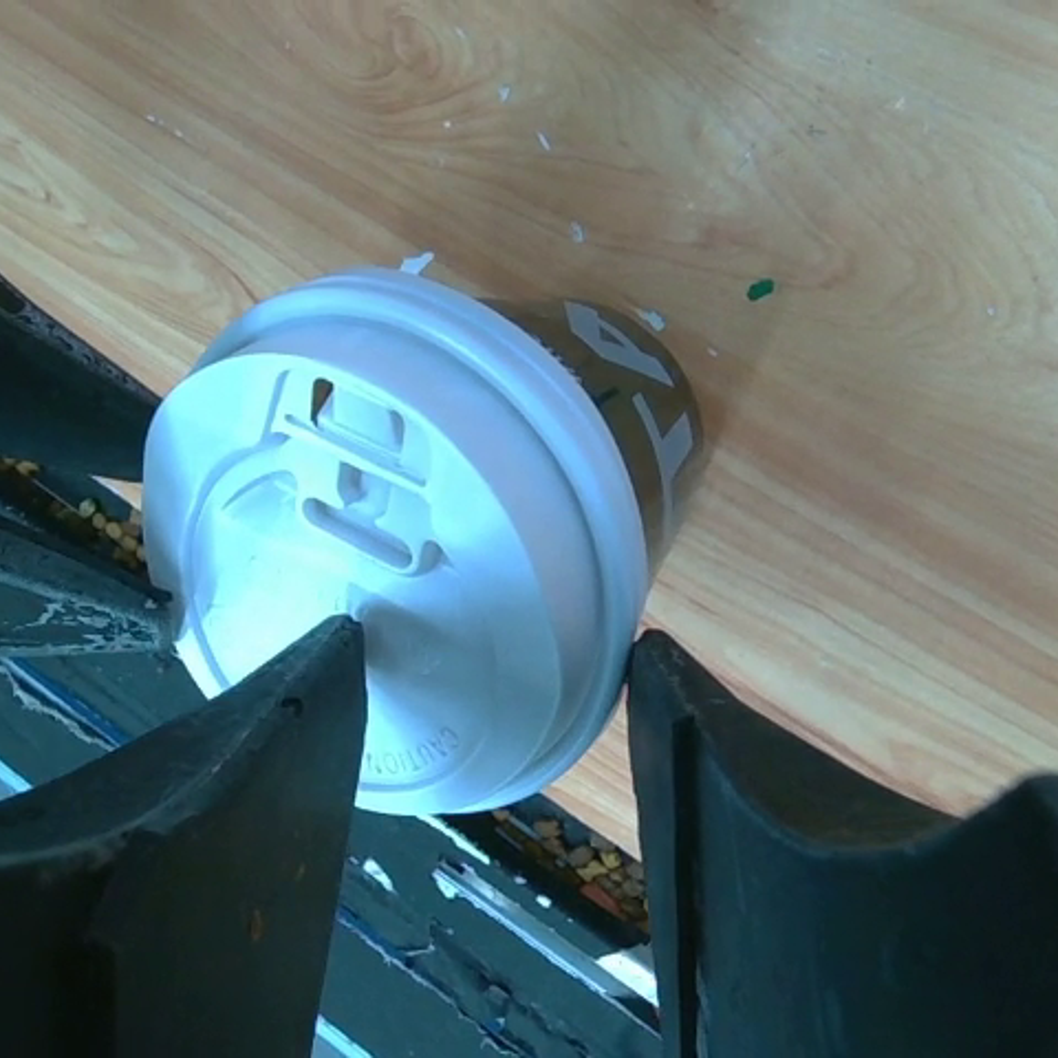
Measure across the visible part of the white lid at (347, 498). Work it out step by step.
Actual span ~ 7.7 cm
Endpoints: (186, 379), (616, 697)
Span in the image = sqrt((616 - 186)**2 + (697 - 379)**2) = 535 px
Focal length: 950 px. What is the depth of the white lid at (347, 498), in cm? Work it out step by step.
Distance from the camera = focal length * actual span / span in the image = 950 * 7.7 / 535 = 13.7 cm
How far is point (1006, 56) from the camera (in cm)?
17.2
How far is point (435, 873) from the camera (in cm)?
30.8
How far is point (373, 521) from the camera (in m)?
0.14
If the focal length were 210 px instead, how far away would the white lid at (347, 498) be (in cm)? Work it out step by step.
Distance from the camera = focal length * actual span / span in the image = 210 * 7.7 / 535 = 3.0 cm
